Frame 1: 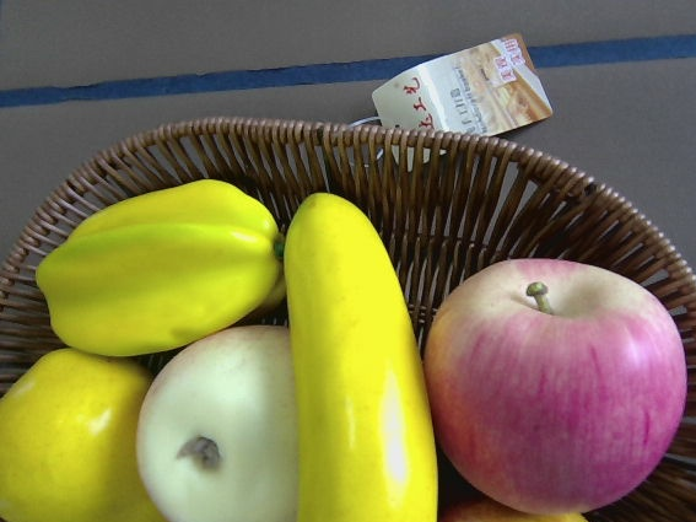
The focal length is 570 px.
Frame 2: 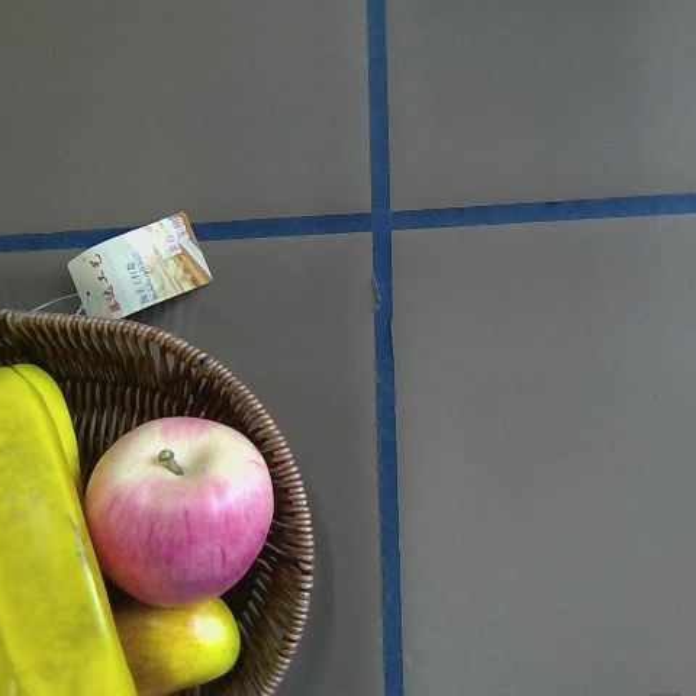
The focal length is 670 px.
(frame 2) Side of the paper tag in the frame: left.
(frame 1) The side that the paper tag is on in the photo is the right.
